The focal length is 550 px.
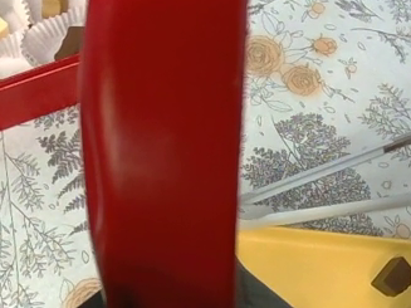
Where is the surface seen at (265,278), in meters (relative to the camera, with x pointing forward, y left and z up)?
(0.379, -0.042, -0.087)

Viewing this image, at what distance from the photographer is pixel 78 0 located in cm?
45.1

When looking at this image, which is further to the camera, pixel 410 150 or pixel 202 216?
pixel 410 150

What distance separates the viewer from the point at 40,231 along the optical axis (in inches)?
15.45

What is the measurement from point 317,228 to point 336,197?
2.8cm

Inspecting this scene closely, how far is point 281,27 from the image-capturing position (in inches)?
18.32

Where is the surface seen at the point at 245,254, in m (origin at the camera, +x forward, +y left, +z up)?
(0.386, -0.028, -0.072)

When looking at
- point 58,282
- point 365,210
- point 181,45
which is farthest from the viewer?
point 365,210

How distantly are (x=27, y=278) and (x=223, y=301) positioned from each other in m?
0.349

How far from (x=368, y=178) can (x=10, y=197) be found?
0.886 ft

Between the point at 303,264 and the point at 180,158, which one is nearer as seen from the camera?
the point at 180,158

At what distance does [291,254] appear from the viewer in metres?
0.386

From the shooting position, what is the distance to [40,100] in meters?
0.407

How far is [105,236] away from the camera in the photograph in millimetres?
60

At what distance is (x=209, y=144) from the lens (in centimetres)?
5.6

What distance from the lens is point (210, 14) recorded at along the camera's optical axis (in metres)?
0.055
